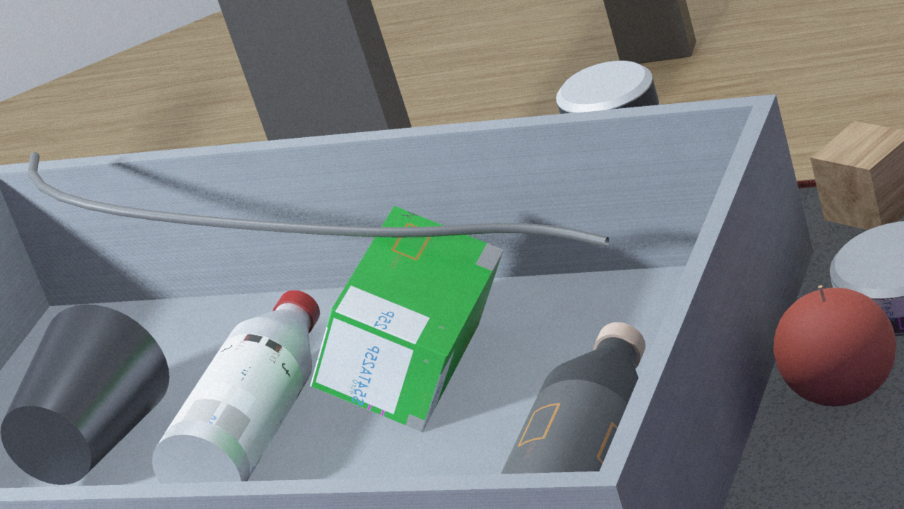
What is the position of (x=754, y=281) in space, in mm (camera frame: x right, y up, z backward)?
(184, -17, -1495)

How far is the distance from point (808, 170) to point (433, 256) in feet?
6.858

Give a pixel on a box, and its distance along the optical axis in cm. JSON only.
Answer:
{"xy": [405, 321], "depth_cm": 153.3}

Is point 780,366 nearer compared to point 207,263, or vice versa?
point 780,366

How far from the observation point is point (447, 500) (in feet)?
4.244

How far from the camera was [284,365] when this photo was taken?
159.3 centimetres

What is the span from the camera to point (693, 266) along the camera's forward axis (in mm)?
1412

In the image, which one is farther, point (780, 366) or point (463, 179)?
point (463, 179)

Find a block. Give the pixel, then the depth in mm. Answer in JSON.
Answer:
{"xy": [861, 176], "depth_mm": 1600}

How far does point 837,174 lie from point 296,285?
399mm

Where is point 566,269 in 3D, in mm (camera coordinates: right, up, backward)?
(78, -10, -1676)

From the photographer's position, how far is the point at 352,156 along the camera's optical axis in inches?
66.11

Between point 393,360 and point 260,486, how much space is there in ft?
0.696

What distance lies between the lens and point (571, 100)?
1.630m

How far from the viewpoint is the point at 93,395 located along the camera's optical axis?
158.3 cm

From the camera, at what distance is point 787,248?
1564mm

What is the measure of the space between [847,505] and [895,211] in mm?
300

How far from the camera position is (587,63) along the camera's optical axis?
411.2 centimetres

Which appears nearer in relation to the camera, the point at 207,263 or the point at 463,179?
the point at 463,179
